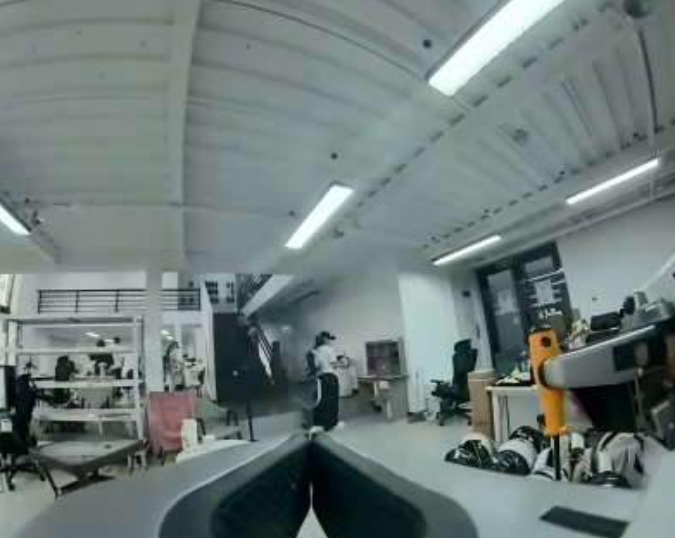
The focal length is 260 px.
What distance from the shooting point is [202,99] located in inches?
60.38

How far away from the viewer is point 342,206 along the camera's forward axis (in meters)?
3.200

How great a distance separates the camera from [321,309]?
5722mm

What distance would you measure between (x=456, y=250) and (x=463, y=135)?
7.468 ft

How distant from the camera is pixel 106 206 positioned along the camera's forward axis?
194.0 centimetres

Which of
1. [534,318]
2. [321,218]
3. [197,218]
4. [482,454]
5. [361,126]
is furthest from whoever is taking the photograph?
[534,318]

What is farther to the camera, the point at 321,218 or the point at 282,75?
the point at 321,218

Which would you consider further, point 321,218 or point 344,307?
point 344,307

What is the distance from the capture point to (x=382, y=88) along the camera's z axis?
1.732m

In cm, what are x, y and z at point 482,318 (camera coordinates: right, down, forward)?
(317.7, 99.8, 534.5)

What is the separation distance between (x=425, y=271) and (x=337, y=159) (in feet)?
10.111

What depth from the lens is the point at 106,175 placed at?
1852 millimetres

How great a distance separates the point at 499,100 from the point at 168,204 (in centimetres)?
297.6

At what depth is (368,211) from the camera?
3.106 m

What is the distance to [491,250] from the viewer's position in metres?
5.234

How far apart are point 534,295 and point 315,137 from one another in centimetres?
511.9

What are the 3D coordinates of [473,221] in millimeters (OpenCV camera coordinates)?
(2194, -797, 4070)

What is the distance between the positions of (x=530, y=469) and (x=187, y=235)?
14.261 ft

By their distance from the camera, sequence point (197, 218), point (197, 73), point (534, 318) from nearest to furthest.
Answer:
point (197, 73) → point (197, 218) → point (534, 318)

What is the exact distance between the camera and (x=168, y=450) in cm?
241.6

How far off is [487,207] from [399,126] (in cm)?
230.4

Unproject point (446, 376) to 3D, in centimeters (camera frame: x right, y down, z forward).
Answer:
(199.2, 188.4, 432.8)
